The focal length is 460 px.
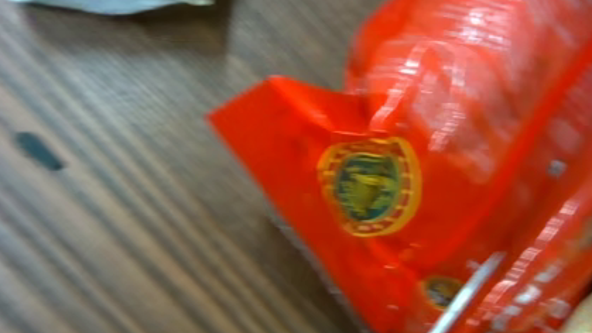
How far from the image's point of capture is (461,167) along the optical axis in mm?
104

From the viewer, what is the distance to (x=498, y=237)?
4.08 inches

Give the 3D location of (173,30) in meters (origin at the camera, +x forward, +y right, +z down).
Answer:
(0.134, -0.033, -0.038)

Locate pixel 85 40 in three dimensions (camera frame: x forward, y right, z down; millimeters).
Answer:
(131, -55, -33)

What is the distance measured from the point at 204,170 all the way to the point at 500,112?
0.261 ft

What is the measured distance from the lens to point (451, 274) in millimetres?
105

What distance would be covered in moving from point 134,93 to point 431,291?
9.4 centimetres

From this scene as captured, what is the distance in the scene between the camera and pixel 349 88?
0.127 meters

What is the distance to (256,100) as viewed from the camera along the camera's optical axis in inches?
3.88

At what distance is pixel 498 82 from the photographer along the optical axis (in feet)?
0.348

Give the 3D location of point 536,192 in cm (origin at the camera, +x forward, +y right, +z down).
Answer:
(10.5, 5.8, 0.6)

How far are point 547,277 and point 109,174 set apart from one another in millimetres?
110

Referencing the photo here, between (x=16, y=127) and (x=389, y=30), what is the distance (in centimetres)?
9.8

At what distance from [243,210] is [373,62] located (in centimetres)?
5.4

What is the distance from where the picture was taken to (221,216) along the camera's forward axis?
130 millimetres

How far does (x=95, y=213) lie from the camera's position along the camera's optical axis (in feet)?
0.412

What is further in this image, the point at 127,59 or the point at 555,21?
the point at 127,59

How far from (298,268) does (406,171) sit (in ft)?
0.150

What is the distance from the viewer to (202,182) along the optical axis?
0.130m

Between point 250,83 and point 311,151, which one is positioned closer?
point 311,151

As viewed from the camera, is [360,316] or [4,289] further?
[4,289]
